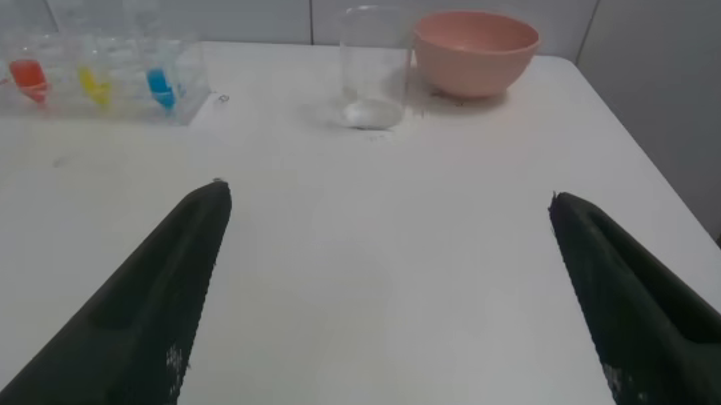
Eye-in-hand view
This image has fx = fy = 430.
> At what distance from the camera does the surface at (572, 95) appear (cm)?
55.5 cm
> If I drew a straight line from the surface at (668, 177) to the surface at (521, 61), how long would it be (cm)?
49.9 cm
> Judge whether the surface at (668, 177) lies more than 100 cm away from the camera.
no
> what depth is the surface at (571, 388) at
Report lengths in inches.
9.9 in
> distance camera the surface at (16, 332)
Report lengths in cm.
26.7 cm
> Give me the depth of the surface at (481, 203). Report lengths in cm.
38.2 cm
